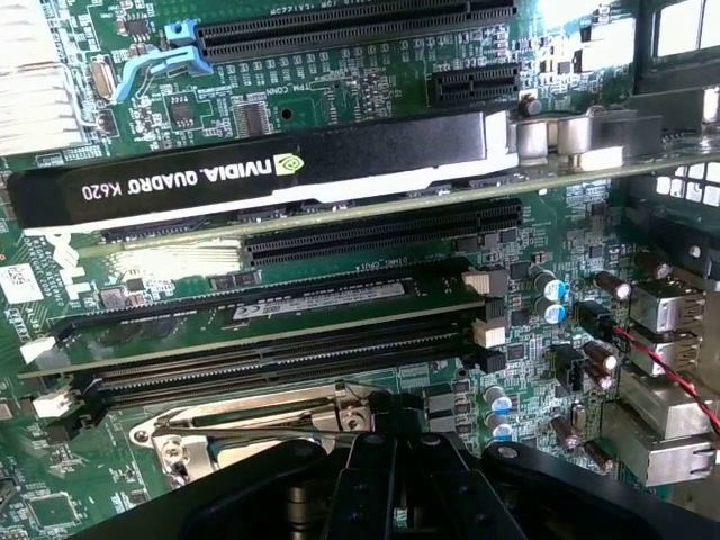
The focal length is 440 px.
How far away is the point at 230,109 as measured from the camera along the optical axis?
0.444 feet

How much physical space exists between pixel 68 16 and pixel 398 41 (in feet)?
0.311

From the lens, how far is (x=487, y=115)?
7.5cm

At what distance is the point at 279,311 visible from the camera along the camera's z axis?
0.138 metres

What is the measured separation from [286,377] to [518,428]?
100 millimetres

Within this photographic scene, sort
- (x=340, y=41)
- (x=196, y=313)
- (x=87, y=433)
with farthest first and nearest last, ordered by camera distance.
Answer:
1. (x=87, y=433)
2. (x=196, y=313)
3. (x=340, y=41)

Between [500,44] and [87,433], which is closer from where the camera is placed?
[500,44]

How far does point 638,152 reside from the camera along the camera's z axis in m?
0.084

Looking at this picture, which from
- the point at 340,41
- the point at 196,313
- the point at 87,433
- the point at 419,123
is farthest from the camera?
the point at 87,433

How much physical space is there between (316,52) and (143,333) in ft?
0.332

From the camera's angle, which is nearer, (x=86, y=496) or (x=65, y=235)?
(x=65, y=235)

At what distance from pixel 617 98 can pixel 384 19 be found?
0.081 m

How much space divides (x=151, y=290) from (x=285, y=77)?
85 millimetres

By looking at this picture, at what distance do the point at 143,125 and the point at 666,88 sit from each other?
15.8cm

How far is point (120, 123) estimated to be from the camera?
13.4cm

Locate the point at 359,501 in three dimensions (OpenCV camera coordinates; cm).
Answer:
(0.0, 4.0, 7.8)

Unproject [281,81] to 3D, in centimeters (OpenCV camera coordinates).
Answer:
(-2.4, -5.9, 13.4)

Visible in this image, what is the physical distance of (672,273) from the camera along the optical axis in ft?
0.542

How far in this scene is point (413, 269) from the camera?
0.504 feet

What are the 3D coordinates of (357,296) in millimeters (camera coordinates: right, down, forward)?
(-1, 7, 140)

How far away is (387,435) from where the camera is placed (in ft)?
0.369

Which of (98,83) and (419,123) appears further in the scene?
(98,83)

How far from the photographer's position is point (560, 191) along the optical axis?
0.500 ft
